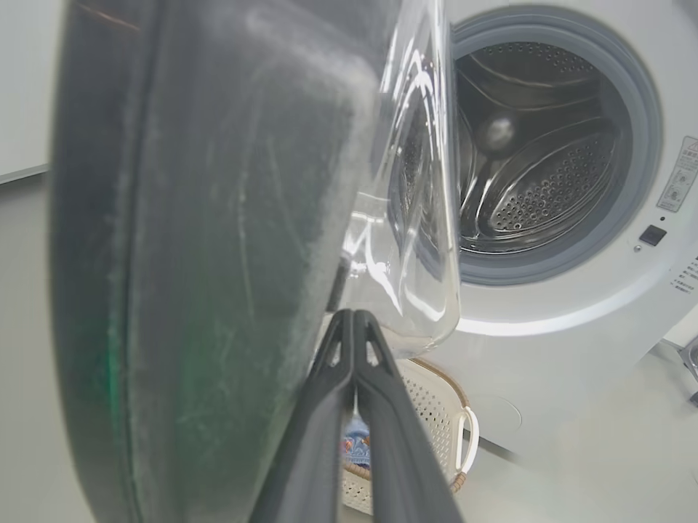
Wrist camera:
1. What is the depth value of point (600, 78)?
36.5 centimeters
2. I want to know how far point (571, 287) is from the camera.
48.1 centimeters
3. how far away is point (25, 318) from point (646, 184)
91.0 centimeters
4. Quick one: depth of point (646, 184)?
39.6 centimeters
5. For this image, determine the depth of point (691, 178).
38.0 centimeters
